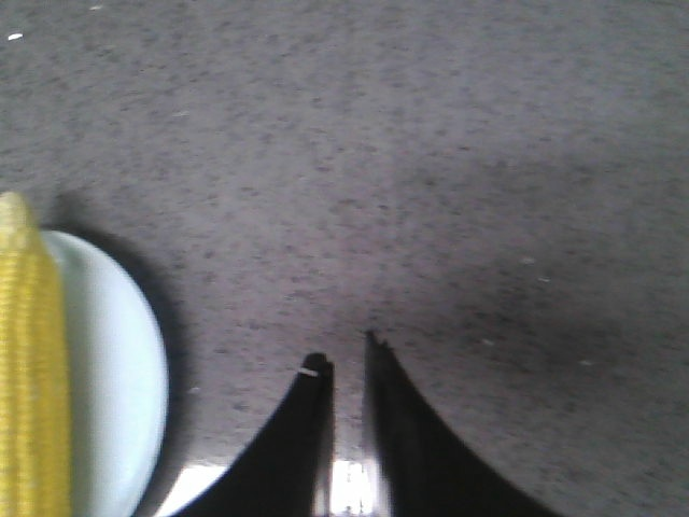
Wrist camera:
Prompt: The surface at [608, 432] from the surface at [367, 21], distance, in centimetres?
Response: 24.4 cm

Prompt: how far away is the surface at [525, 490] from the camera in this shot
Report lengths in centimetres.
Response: 24.2 cm

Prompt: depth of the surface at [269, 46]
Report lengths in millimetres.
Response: 307 mm

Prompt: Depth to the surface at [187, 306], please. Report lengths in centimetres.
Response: 28.1 cm

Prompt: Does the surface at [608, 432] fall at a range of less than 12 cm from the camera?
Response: nope

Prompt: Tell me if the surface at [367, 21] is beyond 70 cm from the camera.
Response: nope

